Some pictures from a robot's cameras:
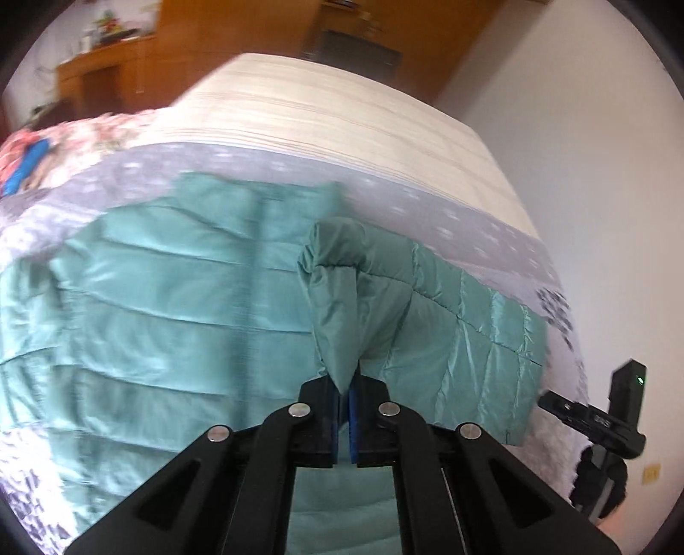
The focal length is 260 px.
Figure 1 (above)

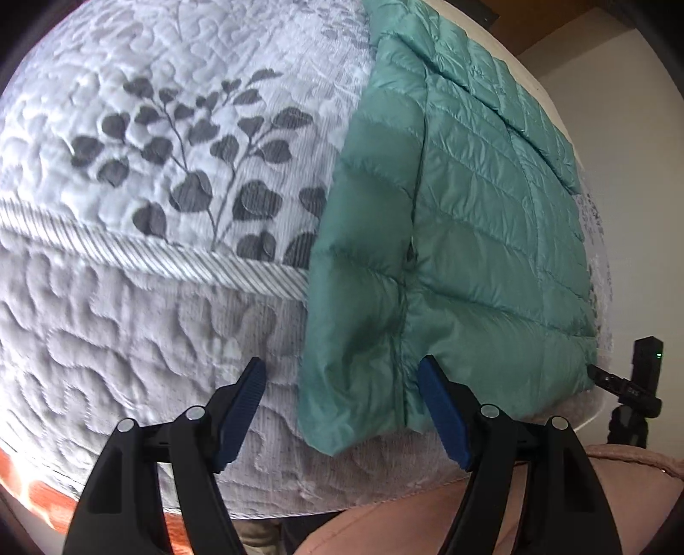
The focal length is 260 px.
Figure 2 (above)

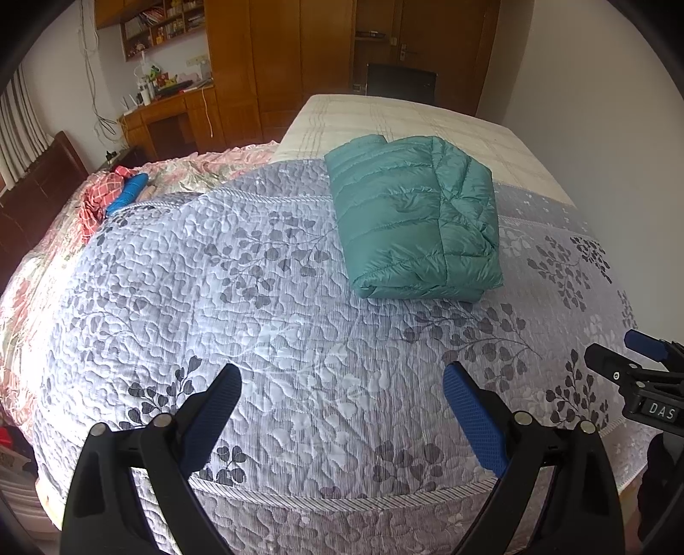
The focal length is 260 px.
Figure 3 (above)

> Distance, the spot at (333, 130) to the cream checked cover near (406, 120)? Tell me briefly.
Around 32.7 centimeters, point to point.
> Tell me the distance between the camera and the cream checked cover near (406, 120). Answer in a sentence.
That's 83.0 centimeters.
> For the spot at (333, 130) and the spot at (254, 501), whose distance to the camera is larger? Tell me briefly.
The spot at (333, 130), I'd say.
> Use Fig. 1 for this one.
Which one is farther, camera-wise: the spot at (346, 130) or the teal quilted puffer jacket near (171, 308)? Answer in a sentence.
The farther one is the spot at (346, 130).
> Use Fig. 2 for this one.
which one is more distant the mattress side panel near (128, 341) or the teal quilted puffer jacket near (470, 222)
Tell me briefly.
Looks like the teal quilted puffer jacket.
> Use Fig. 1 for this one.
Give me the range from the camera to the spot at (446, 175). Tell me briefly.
Looks like 52.6 centimeters.
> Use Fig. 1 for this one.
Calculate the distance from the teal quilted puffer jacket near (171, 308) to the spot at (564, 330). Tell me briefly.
Looks like 71.2 centimeters.
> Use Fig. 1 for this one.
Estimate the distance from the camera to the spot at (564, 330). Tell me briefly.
44.6 centimeters or so.
